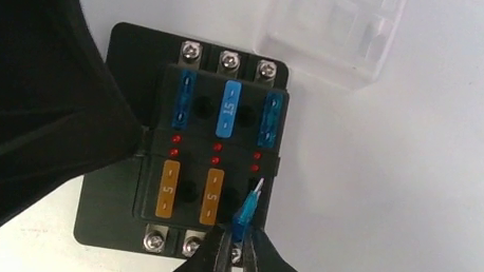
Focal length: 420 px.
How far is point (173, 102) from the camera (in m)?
0.145
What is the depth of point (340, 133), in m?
0.179
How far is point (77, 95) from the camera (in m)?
0.104
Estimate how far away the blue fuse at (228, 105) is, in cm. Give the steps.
True size ≈ 2.0 cm
Opposite edges: (222, 138), (234, 81)
Size in the image = √((234 − 222)² + (138 − 81)²) = 58 px
Distance = focal length × true size ÷ size in the image = 420 × 2.0 ÷ 58 = 14.5 cm
